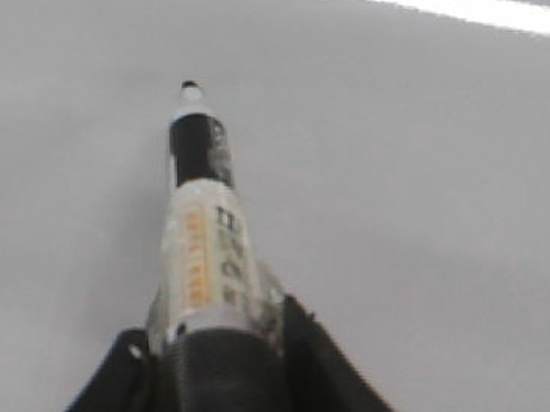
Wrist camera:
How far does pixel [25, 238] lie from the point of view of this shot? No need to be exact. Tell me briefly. Estimated at 239 mm.
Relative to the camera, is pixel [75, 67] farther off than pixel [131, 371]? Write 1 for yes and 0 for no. 1
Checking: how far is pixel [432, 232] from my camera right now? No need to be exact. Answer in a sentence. Its depth is about 225 mm.
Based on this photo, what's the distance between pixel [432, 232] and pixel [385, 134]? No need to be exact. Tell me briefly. Approximately 32 mm.
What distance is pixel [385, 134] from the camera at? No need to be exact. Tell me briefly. Approximately 219 mm.
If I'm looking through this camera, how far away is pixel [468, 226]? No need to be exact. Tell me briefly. About 223 mm.
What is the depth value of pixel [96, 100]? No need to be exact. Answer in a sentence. It's about 225 mm away.
